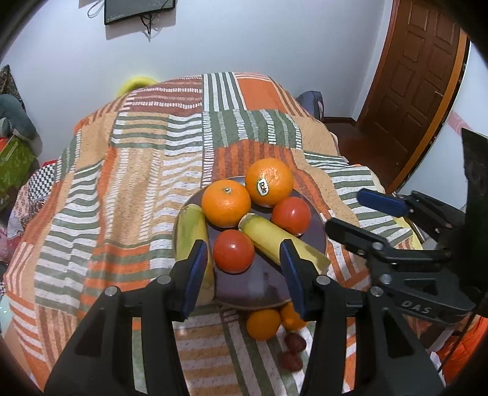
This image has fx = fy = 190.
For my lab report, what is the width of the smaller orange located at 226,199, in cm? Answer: roughly 5.7 centimeters
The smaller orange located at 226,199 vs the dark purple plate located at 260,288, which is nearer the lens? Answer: the dark purple plate
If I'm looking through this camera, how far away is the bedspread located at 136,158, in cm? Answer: roughly 29.5 centimeters
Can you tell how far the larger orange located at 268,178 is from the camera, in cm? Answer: roughly 23.3 centimeters
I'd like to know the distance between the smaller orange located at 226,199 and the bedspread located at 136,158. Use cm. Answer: roughly 20.2 centimeters
